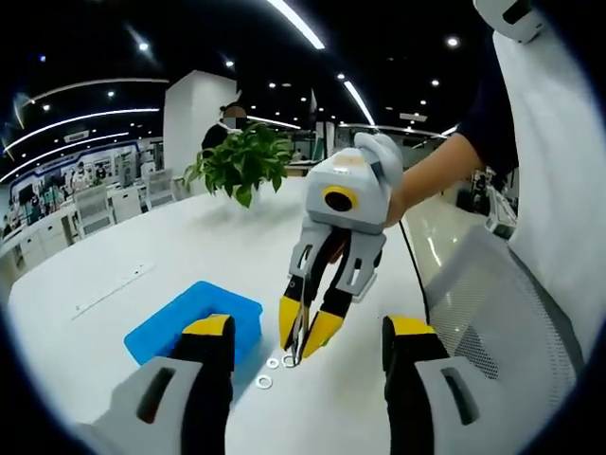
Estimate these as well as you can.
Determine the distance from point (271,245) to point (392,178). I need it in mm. 412 millimetres
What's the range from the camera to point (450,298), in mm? 277 millimetres
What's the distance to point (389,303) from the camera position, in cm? 30.7 centimetres
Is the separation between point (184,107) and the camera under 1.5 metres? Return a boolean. False
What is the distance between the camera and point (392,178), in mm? 151 millimetres
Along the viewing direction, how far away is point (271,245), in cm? 51.9 centimetres
